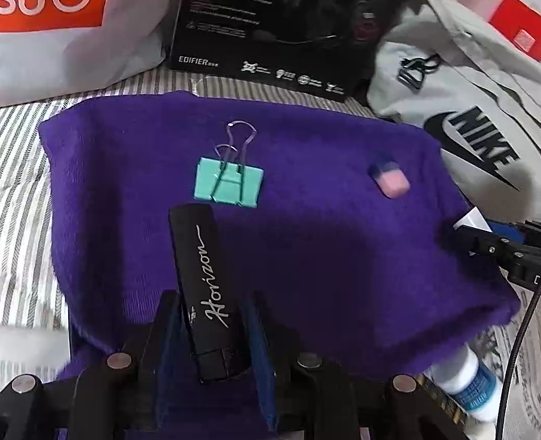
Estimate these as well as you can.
Taking depth into account, point x=204, y=116 and point x=469, y=325 are 25.3 centimetres apart.
Point x=72, y=55 and point x=181, y=17 are 10.9 centimetres apart.
Point x=72, y=55 is at a depth of 17.1 centimetres.
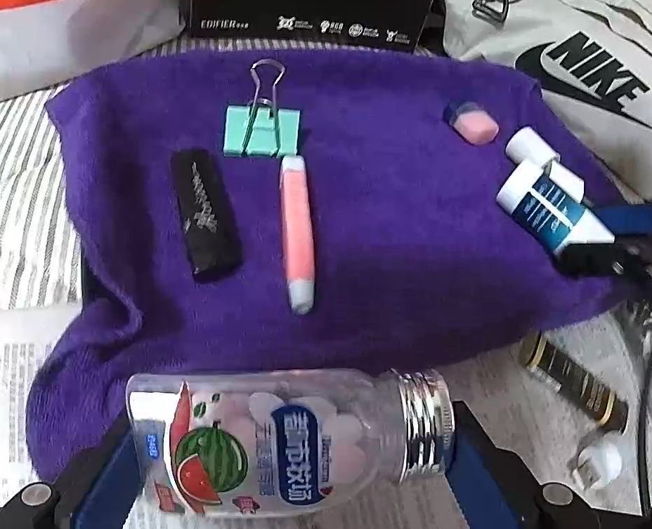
Taking depth into account, point x=511, y=219 and point x=213, y=382 are 22.2 centimetres apart.
Point x=204, y=218 and point x=84, y=302 are 7.2 centimetres apart.
Point x=322, y=381 is at a depth of 10.0 centimetres.
